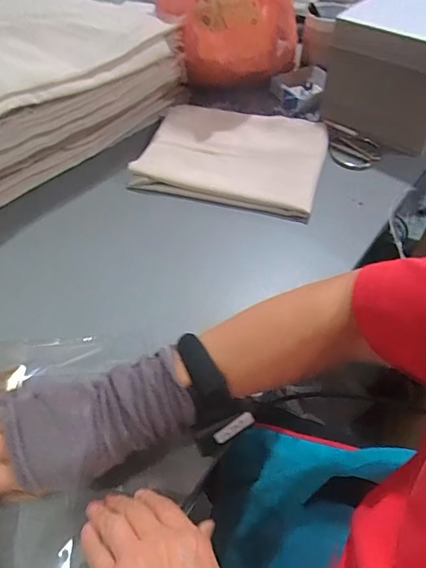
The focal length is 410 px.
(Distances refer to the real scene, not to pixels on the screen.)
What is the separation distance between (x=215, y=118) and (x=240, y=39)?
0.478 feet

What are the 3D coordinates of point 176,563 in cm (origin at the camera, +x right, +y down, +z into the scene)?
(-2.5, 18.8, 27.7)

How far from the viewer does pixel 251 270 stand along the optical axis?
0.666m

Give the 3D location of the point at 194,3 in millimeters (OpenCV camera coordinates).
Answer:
(-30, -437, 642)

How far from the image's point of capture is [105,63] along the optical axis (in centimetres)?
58.2

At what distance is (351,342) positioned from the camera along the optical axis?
1.102 ft

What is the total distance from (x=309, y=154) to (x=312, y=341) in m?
0.444

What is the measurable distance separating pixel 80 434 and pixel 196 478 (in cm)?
12.6

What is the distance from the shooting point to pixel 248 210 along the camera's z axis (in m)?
0.621

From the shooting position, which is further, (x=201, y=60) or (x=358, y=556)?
(x=201, y=60)

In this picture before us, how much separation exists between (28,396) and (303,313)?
0.240 meters

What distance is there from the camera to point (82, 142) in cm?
66.5

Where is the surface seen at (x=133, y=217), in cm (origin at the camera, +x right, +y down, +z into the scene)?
(-12.9, -10.8, 67.0)

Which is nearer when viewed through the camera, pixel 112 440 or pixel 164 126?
pixel 112 440

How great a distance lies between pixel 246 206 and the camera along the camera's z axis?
2.037 ft

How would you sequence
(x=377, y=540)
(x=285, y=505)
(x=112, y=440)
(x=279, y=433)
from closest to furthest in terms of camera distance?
(x=377, y=540) < (x=112, y=440) < (x=285, y=505) < (x=279, y=433)

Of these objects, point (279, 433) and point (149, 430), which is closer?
point (149, 430)

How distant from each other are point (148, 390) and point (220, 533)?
277 mm

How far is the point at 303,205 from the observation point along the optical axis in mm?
607

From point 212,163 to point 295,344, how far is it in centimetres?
42.2

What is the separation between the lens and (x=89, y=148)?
0.681 metres

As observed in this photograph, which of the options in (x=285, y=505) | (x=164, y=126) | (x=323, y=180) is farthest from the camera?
(x=164, y=126)

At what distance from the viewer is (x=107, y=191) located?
66.1 cm
